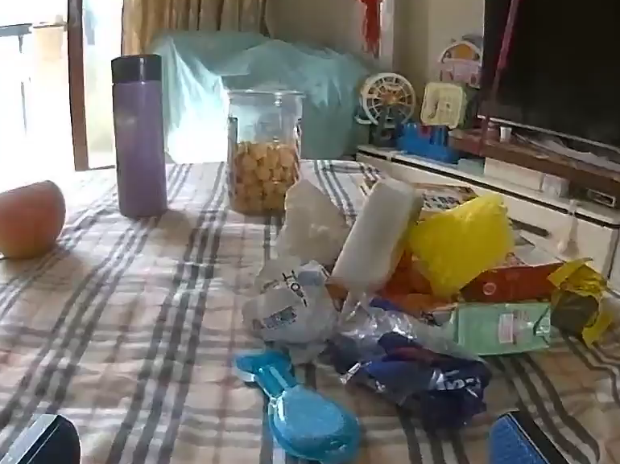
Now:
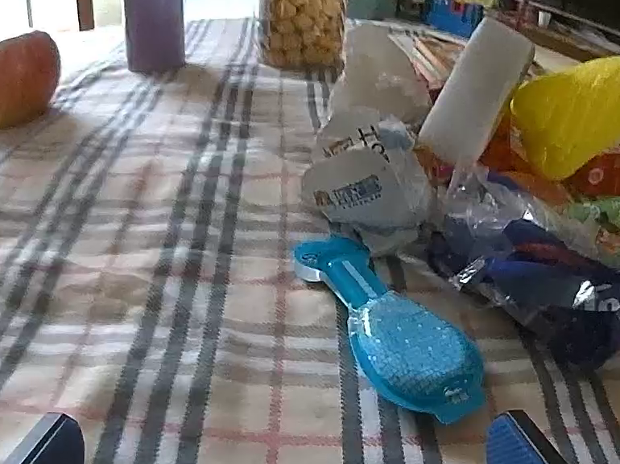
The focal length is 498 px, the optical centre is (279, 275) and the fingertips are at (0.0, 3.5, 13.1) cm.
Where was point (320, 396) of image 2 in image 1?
[246, 452]
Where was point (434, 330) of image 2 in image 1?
[324, 408]
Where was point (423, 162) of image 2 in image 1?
[333, 294]
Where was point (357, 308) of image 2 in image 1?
[275, 397]
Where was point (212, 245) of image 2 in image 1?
[180, 358]
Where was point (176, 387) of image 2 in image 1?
[152, 446]
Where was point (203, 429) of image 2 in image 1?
out of view
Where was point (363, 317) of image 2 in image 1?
[278, 402]
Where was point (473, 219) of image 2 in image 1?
[358, 335]
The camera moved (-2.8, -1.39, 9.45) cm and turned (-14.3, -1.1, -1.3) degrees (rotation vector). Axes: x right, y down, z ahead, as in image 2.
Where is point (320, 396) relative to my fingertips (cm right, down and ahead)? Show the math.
Same point in image 1: (246, 452)
Lens distortion: too large to triangulate
Depth ≈ 16.9 cm
Right of the camera = (x - centre x) × depth / focal length = (320 - 279) × 16.9 / 498 = 1.4 cm
Down from the camera = (y - centre y) × depth / focal length = (396 - 275) × 16.9 / 498 = 4.1 cm
From the fingertips = (right, down, depth) - fingertips = (1.4, 4.1, 16.9) - (0.0, 3.5, 13.1) = (1.4, 0.6, 3.8) cm
Is that point where the fingertips would close? no
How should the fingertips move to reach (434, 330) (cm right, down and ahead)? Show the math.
Same point in image 1: (324, 408)
Lens distortion: small
Without the rotation = (324, 408) rotated by (14.3, 1.1, 1.3) degrees = (330, 282)
Parallax in x = 330 - 434 = -104 px
Pixels from centre = 330 - 279 = 51 px
Depth = (focal length × move right - pixels from centre × move ahead) / parallax = (498 × (-2.8) - 51 × 9.45) / (-104) = (-1394.4 - 481.95) / (-104) = -1876.35 / (-104) = 18.0 cm
Right of the camera ≈ 5.8 cm
Down from the camera ≈ 2.0 cm
From the fingertips = (right, down, depth) - fingertips = (5.8, 2.0, 18.0) - (0.0, 3.5, 13.1) = (5.8, -1.5, 4.9) cm
Is that point where the fingertips would close? no
